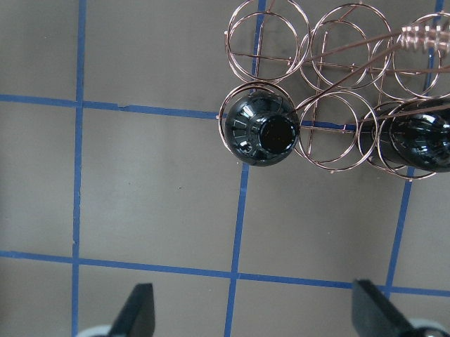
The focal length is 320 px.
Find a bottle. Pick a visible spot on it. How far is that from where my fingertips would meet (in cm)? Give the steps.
Where the fingertips would meet: pixel (251, 288), depth ~ 16.0 cm
Bottle: pixel (261, 128), depth ~ 21.1 cm
Forward = object depth - fingertip depth = 21.1 - 16.0 = 5.1 cm
Right of the fingertips ~ 1.0 cm
Down from the fingertips ~ -8.5 cm
Straight-line distance = sqrt(forward**2 + right**2 + down**2) = sqrt(5.1**2 + 1.0**2 + (-8.5)**2) = 10.0 cm
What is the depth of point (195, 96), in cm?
45.8
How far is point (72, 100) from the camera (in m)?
0.46
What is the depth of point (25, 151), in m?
0.47
